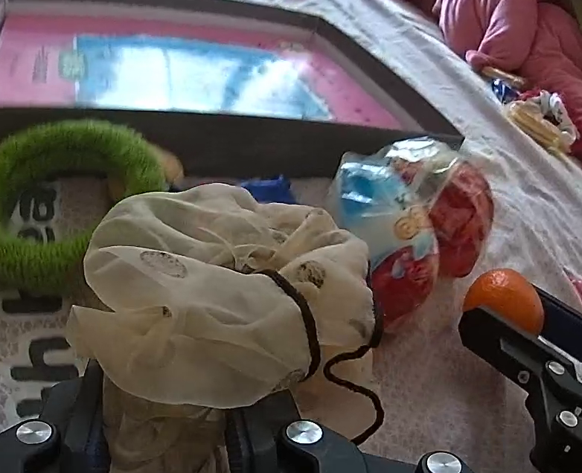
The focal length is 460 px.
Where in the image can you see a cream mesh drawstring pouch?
(226, 297)

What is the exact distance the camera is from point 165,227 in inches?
3.99

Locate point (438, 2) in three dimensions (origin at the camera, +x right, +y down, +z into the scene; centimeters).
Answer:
(32.3, -45.5, 81.1)

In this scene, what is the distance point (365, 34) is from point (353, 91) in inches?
9.47

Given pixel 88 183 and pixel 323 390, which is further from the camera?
pixel 88 183

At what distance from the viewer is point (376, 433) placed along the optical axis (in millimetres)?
156

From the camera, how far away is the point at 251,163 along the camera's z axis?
23.1 centimetres

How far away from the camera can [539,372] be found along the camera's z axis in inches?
5.80

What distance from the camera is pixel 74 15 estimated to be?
0.319 m

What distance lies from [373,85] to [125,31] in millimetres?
209

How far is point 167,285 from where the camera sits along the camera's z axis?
8.3 cm

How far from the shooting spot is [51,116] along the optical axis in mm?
168

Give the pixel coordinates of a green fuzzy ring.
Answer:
(55, 200)

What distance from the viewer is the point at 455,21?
0.743 m

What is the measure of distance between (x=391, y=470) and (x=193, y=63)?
301 millimetres

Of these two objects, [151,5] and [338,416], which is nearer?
[338,416]

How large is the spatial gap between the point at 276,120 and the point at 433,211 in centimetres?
8.9

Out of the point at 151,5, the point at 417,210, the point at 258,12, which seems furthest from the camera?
the point at 258,12

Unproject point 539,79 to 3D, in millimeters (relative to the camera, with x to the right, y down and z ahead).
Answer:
(423, -244, 646)
